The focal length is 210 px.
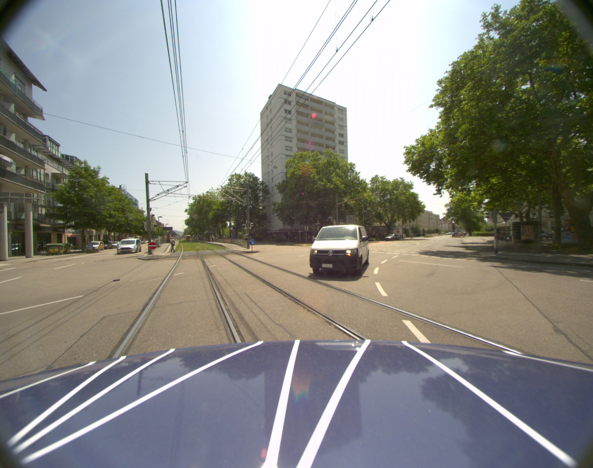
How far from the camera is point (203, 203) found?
234ft

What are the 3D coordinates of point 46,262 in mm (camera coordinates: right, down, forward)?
(-21853, 2291, 18131)

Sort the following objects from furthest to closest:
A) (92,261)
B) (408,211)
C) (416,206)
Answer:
(408,211) > (416,206) > (92,261)

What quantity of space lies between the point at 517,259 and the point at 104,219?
46.5 m

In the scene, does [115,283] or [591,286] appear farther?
[115,283]

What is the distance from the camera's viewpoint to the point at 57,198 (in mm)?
30859

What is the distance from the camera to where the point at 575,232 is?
15.3 m

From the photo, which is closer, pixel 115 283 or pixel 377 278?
pixel 377 278

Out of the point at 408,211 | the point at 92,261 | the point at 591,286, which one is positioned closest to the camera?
the point at 591,286

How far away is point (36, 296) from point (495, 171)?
38.3 meters

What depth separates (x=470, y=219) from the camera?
7700 centimetres

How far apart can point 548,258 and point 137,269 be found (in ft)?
75.6

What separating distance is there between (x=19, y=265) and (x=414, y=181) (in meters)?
73.2

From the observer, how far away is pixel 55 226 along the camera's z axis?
33.1 metres

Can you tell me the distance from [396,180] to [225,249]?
50584 millimetres

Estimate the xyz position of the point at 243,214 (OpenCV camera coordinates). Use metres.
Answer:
(-15.77, -6.44, 60.80)

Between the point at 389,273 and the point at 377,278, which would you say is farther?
the point at 389,273

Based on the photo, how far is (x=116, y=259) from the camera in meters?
18.3

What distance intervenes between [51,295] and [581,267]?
21049 millimetres

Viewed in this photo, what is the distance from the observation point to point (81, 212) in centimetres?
2996

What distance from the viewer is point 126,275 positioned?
33.3 ft

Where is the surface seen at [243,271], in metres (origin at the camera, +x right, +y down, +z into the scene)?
(-2.56, 1.68, 9.86)

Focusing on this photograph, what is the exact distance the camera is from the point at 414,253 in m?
16.2
